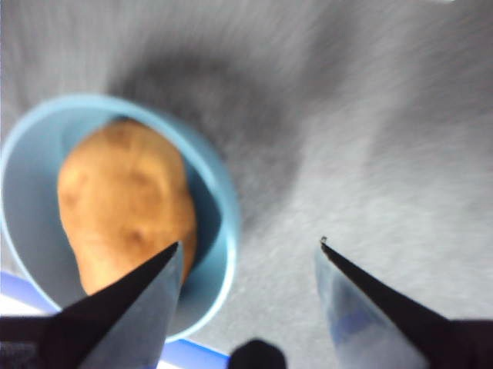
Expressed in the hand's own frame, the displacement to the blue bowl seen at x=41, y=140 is 10 centimeters left, 3 centimeters up and 5 centimeters forward.
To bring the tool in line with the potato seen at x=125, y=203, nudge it left.
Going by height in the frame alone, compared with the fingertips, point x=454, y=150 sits higher.
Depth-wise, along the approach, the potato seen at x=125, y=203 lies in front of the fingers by 3 centimeters.
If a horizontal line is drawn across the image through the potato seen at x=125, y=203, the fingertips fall below it.
